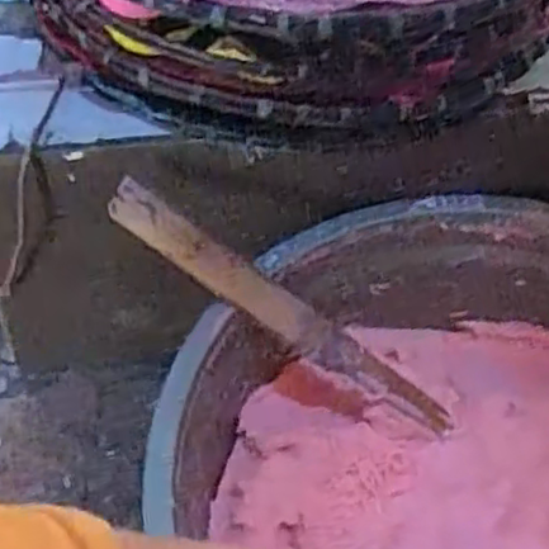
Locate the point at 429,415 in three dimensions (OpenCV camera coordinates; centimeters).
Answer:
(10.0, 9.1, 57.3)

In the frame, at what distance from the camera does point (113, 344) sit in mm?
673

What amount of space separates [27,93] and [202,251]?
14.9cm

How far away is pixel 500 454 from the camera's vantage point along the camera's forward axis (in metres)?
0.574

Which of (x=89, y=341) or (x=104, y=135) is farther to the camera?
(x=89, y=341)

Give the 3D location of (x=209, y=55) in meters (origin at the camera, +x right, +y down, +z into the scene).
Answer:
(-0.035, -0.121, 0.480)

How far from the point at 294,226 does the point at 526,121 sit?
0.548ft

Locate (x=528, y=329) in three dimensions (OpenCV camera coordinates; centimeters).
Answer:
(19.0, 4.0, 65.9)

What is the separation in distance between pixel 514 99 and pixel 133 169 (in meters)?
0.243

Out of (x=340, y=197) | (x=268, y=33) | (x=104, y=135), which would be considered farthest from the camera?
(x=340, y=197)

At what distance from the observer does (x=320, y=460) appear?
0.563 meters

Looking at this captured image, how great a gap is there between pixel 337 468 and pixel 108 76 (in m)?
0.280

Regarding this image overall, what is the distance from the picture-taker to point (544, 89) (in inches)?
22.21

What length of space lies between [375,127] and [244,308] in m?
0.134

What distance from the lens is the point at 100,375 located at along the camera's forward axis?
0.686m

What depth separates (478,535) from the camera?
1.788ft

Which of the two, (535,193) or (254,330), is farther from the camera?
(535,193)

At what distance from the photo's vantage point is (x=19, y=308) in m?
0.655

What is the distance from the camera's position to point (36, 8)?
58.3 centimetres

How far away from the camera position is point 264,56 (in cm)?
47.3

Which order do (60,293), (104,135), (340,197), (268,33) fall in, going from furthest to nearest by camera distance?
1. (60,293)
2. (340,197)
3. (104,135)
4. (268,33)

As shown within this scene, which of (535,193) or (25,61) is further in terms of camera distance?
(535,193)
